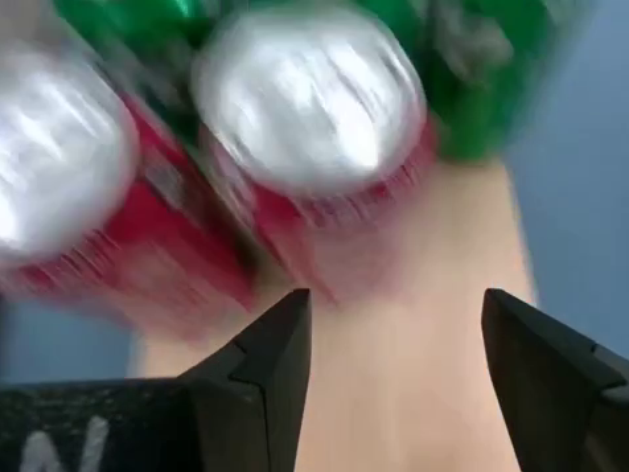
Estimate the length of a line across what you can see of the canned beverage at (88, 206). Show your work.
Physical span ≈ 5.6 cm
Edge pixels: (67, 298), (115, 95)
Apparent span = √((115 - 67)² + (298 - 95)²) = 209 px
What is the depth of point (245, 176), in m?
0.101
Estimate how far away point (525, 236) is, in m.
0.276
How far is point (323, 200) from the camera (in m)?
0.103
